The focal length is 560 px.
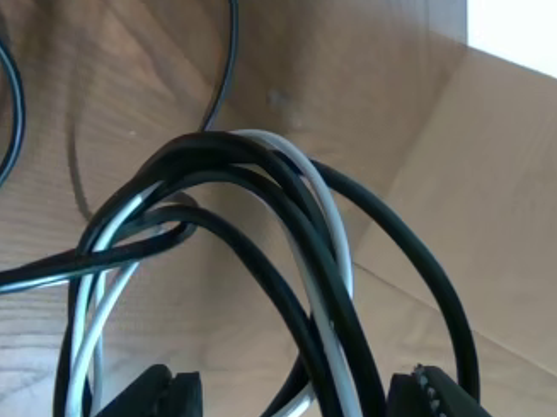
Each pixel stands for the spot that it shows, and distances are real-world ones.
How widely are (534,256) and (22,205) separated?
29.78 inches

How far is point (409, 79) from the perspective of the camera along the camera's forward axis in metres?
0.71

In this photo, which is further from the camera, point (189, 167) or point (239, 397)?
point (239, 397)

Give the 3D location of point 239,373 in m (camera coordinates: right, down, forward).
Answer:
(-0.048, 0.206, 0.696)

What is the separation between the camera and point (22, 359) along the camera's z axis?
317 millimetres

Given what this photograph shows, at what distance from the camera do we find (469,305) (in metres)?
0.84

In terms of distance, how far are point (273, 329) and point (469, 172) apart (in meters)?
0.41

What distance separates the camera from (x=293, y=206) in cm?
11.7

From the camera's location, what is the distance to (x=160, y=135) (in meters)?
0.33

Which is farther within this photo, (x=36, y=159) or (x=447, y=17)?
(x=447, y=17)

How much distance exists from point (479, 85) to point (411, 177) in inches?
7.36

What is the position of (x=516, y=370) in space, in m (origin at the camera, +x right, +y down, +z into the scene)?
(0.352, 0.238, 0.804)

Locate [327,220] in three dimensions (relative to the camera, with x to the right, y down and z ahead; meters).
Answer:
(0.011, 0.002, 0.117)

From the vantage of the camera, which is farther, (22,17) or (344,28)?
(344,28)

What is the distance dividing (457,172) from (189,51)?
0.66 m

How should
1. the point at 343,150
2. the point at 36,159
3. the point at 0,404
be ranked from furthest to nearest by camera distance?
the point at 343,150, the point at 0,404, the point at 36,159

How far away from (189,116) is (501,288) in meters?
0.65

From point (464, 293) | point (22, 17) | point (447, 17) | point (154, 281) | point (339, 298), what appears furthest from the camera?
point (464, 293)

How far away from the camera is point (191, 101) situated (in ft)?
1.09

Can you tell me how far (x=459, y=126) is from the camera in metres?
0.89

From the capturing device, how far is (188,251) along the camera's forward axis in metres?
0.42

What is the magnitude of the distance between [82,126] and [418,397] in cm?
22.6

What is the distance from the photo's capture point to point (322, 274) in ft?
0.35
